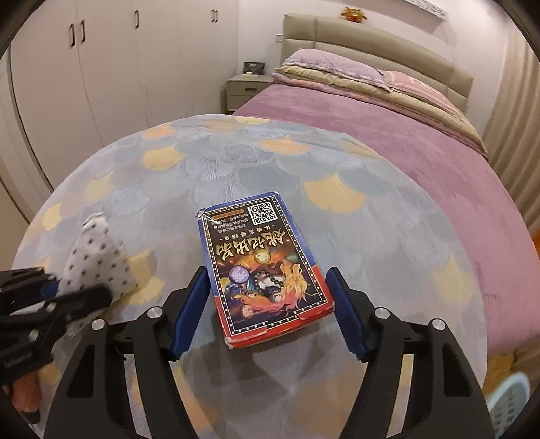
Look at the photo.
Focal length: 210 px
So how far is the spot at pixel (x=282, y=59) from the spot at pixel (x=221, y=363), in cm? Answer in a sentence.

I'd say 213.3 centimetres.

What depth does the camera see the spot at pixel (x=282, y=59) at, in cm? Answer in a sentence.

It's about 153.9 centimetres away.

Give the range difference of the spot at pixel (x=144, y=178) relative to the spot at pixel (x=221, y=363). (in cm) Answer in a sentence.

The spot at pixel (x=144, y=178) sits 9.9 centimetres further back.

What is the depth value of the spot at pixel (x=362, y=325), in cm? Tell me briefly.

6.9 centimetres or so.

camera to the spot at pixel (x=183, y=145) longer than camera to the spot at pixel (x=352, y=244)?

yep

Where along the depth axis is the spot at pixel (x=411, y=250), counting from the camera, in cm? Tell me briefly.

Maybe 15.1 centimetres.

